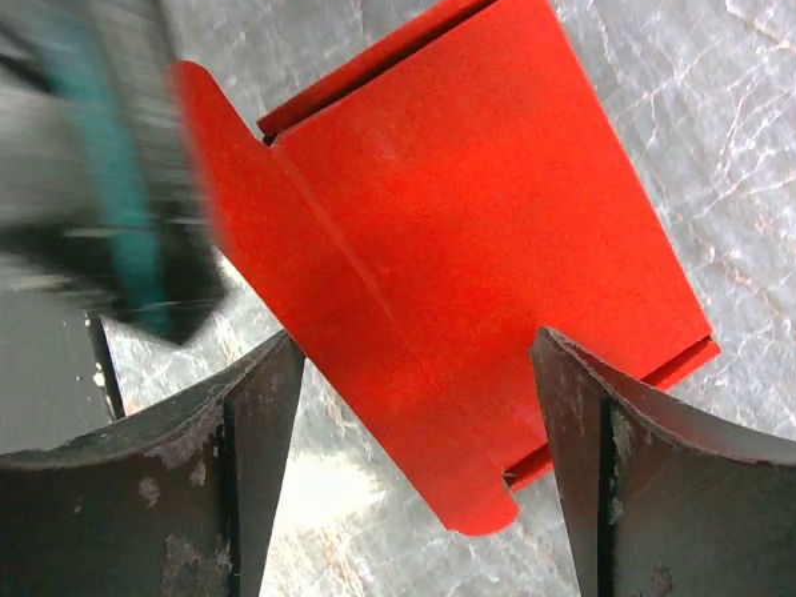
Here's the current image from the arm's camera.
(1) How far off is the red box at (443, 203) from the hand's fingertips, in mm? No need to be exact.
Solution: 41 millimeters
